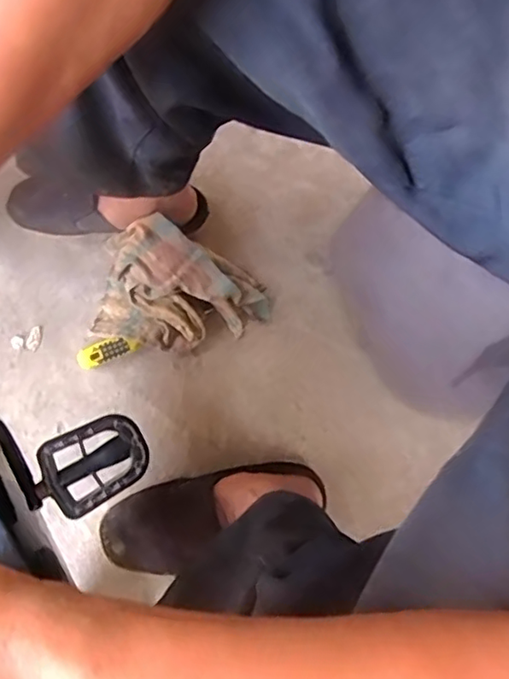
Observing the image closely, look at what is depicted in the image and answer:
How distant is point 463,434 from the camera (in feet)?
2.561

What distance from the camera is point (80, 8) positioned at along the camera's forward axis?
225 mm

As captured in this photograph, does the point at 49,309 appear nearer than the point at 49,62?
No

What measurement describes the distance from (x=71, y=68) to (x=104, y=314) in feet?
1.599

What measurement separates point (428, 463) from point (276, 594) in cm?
50.8

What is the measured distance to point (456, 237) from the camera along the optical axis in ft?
1.380

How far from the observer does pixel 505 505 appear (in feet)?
0.943

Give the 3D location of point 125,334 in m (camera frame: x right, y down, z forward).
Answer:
(-0.159, -0.008, 0.687)

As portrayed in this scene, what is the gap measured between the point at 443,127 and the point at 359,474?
1.520ft

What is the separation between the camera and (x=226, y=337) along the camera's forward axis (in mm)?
734

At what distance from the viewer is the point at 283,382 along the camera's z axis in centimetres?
74.8

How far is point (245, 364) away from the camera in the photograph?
29.26 inches

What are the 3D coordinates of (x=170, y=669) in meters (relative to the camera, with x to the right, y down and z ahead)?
(-0.029, 0.108, 0.196)

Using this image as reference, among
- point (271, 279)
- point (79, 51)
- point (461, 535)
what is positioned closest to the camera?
point (79, 51)

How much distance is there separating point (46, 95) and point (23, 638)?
0.729 ft

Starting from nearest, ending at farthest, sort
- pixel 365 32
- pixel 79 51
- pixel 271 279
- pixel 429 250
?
pixel 79 51, pixel 365 32, pixel 429 250, pixel 271 279

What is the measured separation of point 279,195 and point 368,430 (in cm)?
32.7

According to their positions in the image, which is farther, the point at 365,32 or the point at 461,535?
the point at 365,32

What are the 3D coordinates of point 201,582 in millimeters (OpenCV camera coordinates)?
(-49, 205, 506)

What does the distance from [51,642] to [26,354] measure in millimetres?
534

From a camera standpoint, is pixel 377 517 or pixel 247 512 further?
pixel 377 517

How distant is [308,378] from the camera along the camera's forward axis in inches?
29.66

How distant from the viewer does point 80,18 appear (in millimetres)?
228
